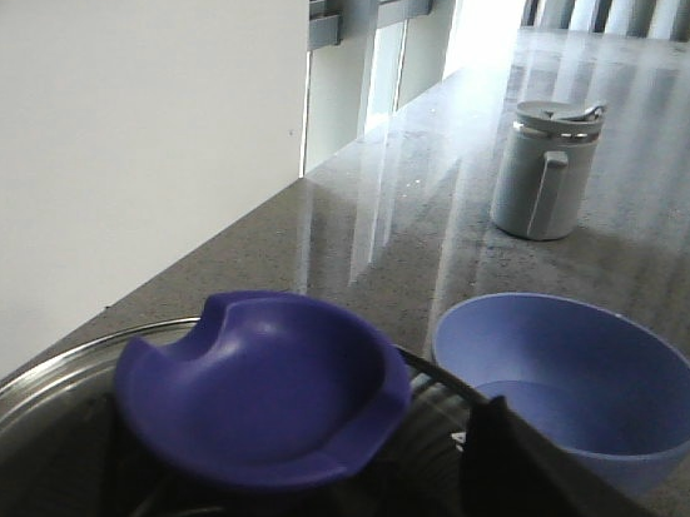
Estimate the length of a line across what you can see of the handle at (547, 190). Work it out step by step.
True size: about 9.1 cm
Endpoints: (537, 238), (557, 152)
Size in pixels = sqrt((557 - 537)^2 + (238 - 152)^2) = 88 px
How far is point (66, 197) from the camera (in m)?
0.416
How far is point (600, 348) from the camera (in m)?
0.403
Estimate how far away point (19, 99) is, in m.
0.363
